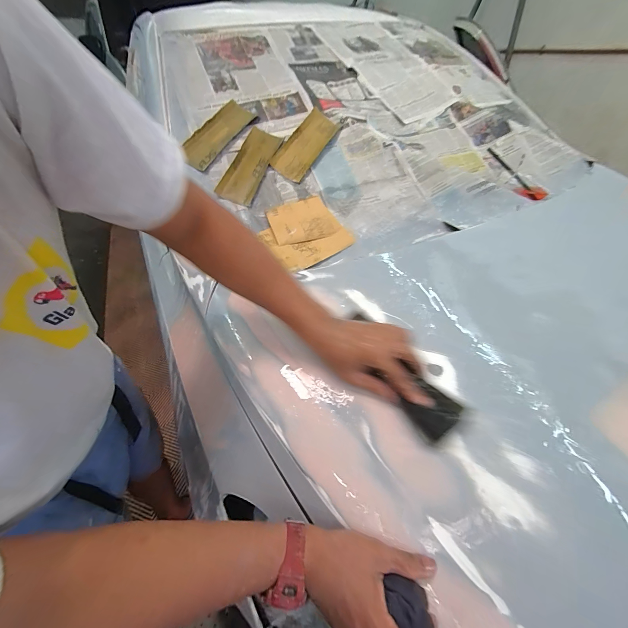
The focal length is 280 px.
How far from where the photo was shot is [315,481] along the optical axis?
1.229 ft

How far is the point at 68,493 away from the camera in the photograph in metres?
0.451

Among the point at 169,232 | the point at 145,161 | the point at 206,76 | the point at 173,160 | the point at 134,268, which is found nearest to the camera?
the point at 145,161

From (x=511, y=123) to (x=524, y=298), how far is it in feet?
2.382

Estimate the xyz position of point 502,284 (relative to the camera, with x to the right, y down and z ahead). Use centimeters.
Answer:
(36.2, -5.6, 54.3)

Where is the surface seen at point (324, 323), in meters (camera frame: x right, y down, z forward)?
(0.014, 0.013, 0.405)

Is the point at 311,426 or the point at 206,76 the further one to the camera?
the point at 206,76

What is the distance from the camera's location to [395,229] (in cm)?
69.2

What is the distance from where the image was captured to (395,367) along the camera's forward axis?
396 millimetres

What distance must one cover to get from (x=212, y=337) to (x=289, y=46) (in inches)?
38.40

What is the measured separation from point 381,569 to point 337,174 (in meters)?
0.764

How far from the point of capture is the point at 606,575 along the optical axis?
1.043ft

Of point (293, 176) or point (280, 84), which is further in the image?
point (280, 84)

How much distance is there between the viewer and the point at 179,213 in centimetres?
33.1

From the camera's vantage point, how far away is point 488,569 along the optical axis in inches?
12.64

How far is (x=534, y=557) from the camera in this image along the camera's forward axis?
326 millimetres

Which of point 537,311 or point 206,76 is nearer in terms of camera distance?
point 537,311

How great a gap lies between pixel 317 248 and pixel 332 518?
1.640 ft

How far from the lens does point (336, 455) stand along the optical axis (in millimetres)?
381

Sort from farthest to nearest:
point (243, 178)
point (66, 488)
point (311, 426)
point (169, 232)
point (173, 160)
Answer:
point (243, 178) → point (66, 488) → point (311, 426) → point (169, 232) → point (173, 160)

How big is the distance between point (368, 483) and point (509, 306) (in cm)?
39.5

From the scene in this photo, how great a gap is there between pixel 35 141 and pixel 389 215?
65.7cm

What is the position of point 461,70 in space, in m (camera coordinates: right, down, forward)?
(0.555, -0.916, 1.065)
